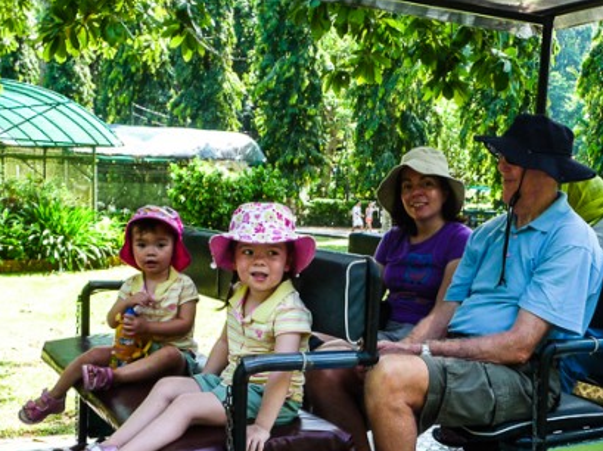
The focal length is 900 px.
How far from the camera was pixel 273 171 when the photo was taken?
66.3 feet

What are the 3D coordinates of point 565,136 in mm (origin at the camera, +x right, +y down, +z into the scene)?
(1022, -345, 3493)

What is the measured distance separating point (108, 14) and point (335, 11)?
175 centimetres

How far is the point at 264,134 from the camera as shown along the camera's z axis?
31.9 meters

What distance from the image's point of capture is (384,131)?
86.8ft

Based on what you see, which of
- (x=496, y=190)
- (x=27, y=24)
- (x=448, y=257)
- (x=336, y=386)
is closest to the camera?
(x=336, y=386)

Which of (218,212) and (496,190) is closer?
(496,190)

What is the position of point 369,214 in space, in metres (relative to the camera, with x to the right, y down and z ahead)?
(2.15, -0.34, 28.61)

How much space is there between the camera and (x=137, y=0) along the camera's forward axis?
758 centimetres

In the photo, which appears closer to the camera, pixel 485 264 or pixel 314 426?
pixel 314 426

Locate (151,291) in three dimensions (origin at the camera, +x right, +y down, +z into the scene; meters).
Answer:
(-0.67, 0.30, 4.05)

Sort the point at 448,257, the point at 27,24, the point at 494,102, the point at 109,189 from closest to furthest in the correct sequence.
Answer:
1. the point at 448,257
2. the point at 27,24
3. the point at 494,102
4. the point at 109,189

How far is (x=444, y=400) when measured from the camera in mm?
3029

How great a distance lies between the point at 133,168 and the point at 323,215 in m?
7.91

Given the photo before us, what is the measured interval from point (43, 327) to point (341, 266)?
8374 mm

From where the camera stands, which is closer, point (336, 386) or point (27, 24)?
point (336, 386)

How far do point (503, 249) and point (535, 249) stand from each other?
0.52ft

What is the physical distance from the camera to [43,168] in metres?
21.7

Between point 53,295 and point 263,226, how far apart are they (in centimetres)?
1083

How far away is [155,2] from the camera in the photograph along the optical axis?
8.11m

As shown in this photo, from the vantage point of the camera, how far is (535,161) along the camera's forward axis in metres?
3.44

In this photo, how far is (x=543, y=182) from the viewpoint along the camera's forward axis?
137 inches

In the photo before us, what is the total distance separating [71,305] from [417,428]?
9.96 m
